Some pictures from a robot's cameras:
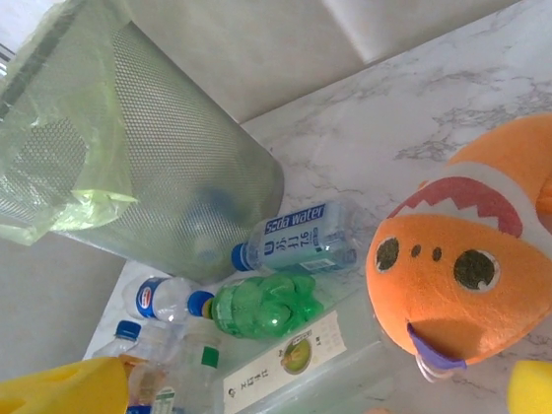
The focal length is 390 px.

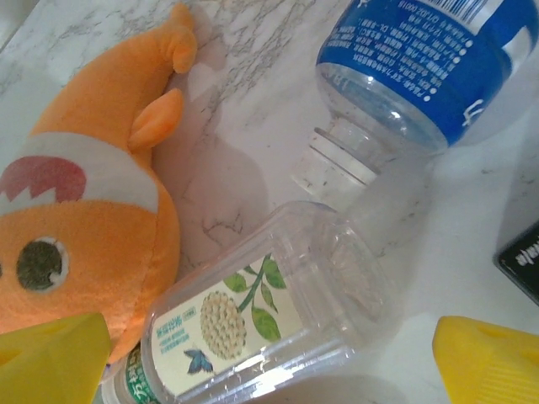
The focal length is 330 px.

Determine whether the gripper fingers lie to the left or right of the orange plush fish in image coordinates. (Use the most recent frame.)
right
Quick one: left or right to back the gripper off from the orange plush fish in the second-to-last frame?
left
